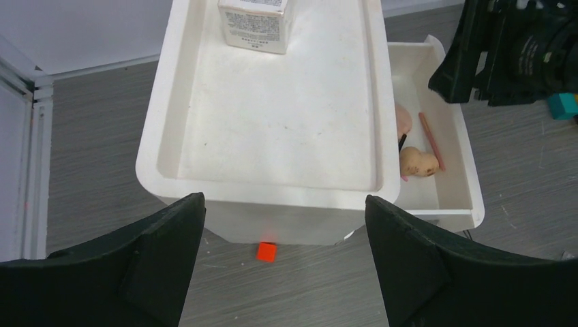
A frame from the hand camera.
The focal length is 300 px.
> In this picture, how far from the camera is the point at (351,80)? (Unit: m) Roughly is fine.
0.27 m
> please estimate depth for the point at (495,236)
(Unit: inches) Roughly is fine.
18 in
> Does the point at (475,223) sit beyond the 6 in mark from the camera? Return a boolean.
true
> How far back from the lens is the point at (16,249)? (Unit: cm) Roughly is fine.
46 cm
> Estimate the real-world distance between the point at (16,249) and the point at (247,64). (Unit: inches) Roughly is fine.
19 in
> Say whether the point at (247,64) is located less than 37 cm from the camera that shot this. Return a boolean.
true
